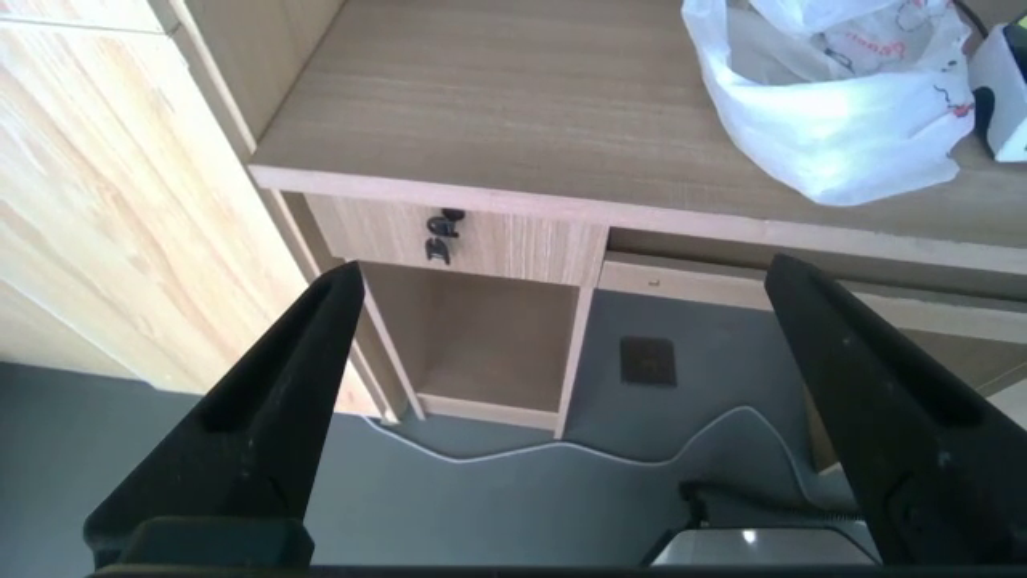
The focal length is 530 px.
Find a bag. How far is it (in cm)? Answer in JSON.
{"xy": [814, 114], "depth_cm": 37.7}
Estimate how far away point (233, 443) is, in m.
0.081
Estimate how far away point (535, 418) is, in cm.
100.2
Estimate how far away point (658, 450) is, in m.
1.039
